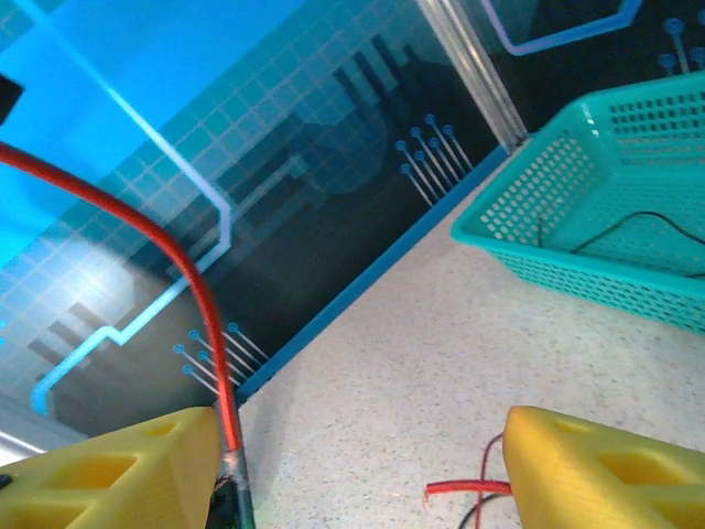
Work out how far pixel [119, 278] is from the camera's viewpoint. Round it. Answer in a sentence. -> Pixel [119, 278] has a depth from the camera of 69 cm.
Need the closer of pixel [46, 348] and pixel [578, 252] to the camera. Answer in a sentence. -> Of pixel [578, 252] and pixel [46, 348], the one nearer the lens is pixel [578, 252].
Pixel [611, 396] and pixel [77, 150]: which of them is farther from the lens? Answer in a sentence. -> Looking at pixel [611, 396] and pixel [77, 150], the one further back is pixel [77, 150].
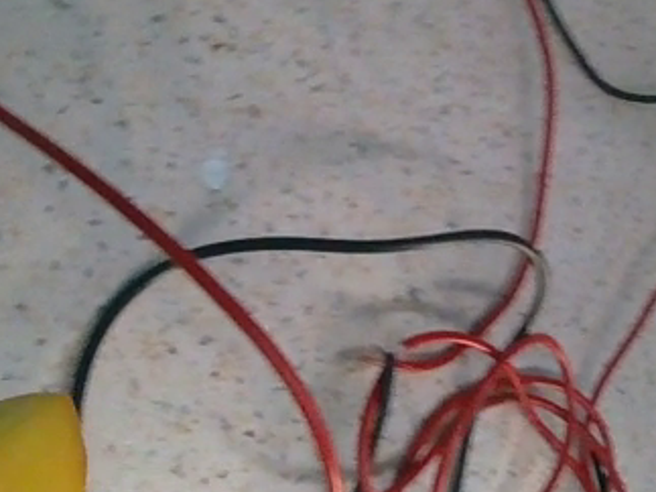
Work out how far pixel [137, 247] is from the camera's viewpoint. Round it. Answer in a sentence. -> Pixel [137, 247] has a depth from the camera of 19 cm.
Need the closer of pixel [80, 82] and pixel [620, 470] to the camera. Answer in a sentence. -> Of pixel [620, 470] and pixel [80, 82], the one nearer the lens is pixel [80, 82].
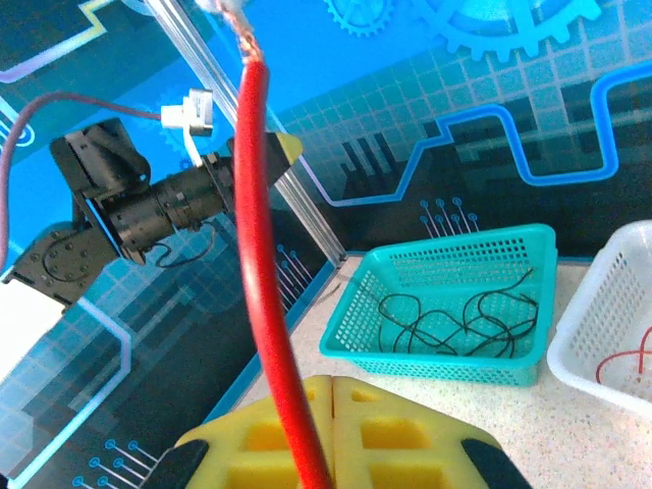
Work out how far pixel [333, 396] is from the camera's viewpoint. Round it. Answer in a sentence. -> Pixel [333, 396] has a depth from the camera of 8 cm.
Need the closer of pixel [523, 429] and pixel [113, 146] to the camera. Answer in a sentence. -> Of pixel [113, 146] and pixel [523, 429], the one nearer the lens is pixel [113, 146].
